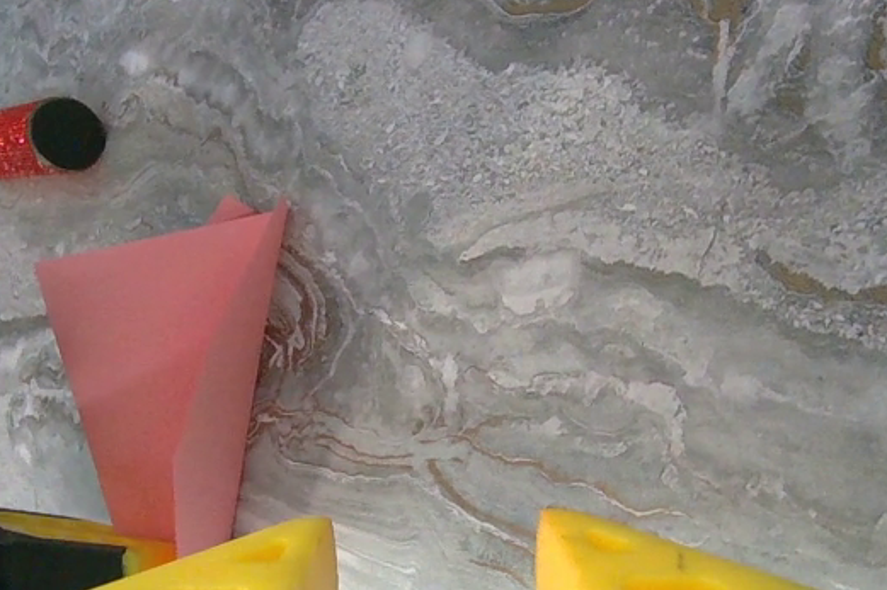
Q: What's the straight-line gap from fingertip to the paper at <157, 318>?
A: 18.8 cm
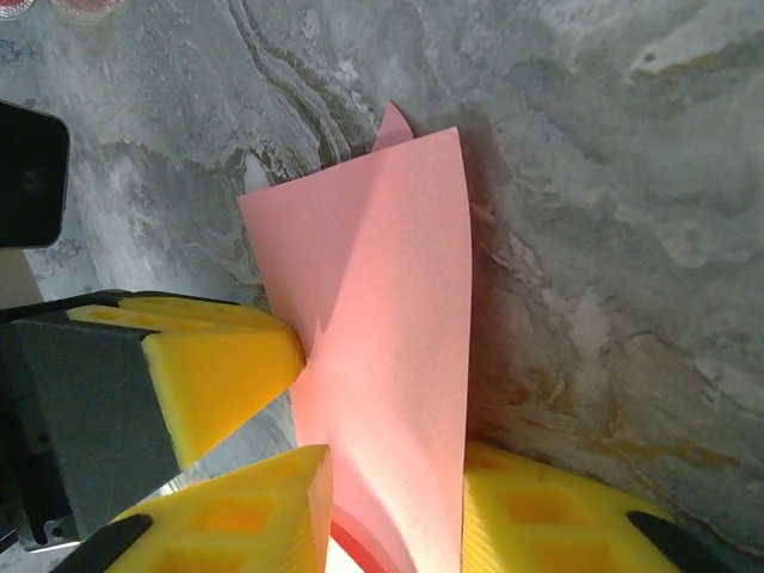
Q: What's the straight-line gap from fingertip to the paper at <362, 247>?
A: 4.5 cm
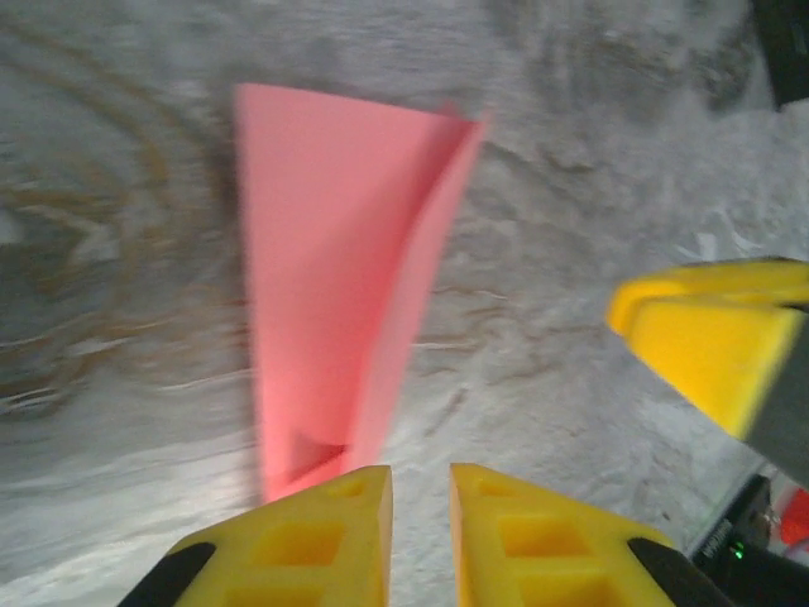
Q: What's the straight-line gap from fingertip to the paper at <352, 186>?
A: 9.3 cm
